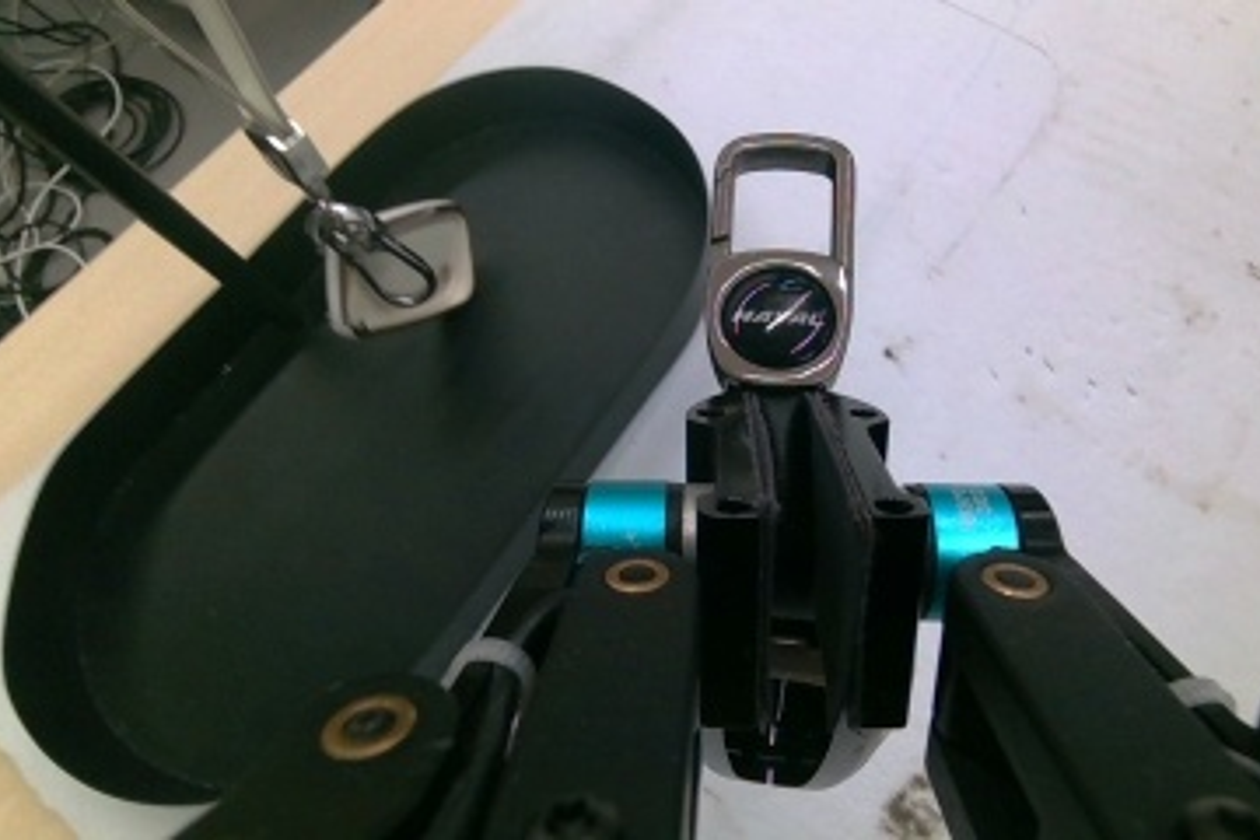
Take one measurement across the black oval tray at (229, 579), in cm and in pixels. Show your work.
True span ≈ 29.7 cm
Opposite edges: (57, 760), (674, 126)
Span in the image = sqrt((674 - 57)^2 + (760 - 126)^2) = 885 px
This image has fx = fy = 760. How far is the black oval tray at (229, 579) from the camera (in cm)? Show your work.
Depth = focal length * true span / span in the image = 760 * 29.7 / 885 = 25.5 cm
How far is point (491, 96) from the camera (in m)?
0.321
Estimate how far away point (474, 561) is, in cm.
27.0
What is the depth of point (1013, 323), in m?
0.290
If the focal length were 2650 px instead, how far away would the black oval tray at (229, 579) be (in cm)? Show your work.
Depth = focal length * true span / span in the image = 2650 * 29.7 / 885 = 88.9 cm
